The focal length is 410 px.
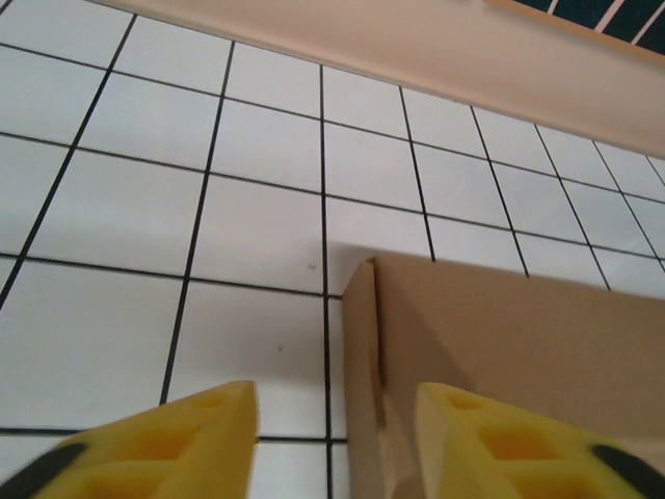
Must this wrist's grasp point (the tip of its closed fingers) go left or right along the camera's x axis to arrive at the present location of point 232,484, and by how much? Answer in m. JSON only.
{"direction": "left", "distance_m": 0.019}

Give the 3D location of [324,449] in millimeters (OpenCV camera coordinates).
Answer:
(-4, 120, 248)

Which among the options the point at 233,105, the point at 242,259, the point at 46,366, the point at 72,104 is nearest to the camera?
the point at 46,366

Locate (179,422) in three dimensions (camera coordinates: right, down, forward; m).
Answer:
(-0.027, 0.030, 0.072)

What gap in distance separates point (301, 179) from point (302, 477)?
0.23 metres

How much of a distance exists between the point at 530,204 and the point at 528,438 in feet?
1.40

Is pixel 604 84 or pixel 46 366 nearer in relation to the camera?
pixel 46 366

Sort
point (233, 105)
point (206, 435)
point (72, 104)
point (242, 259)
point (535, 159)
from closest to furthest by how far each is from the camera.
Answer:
point (206, 435) → point (242, 259) → point (72, 104) → point (233, 105) → point (535, 159)

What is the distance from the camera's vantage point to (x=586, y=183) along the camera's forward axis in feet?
1.66

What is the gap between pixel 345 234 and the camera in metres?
0.34

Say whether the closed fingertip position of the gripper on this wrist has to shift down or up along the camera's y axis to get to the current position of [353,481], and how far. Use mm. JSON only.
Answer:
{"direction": "down", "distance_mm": 100}

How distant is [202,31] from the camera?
0.44 metres

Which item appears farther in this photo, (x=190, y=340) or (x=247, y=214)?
(x=247, y=214)

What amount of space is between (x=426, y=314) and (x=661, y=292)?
36.1 cm

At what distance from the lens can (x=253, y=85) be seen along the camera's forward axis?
41.4 centimetres

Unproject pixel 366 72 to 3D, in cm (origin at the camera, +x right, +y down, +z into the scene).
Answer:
(4.3, -21.6, 49.4)

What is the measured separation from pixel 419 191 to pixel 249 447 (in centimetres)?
34.7

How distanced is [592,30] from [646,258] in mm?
276

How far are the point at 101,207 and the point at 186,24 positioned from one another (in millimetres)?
260

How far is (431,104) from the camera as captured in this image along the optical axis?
0.50m

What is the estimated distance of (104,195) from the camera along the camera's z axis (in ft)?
0.97

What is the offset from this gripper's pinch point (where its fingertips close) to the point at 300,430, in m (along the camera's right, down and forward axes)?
(-0.019, 0.075, 0.156)

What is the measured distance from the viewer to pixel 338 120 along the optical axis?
16.74 inches

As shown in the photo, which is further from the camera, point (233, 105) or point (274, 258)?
point (233, 105)

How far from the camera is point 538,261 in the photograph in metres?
0.40

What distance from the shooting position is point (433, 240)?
0.37 metres

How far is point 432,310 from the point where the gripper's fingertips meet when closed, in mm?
150
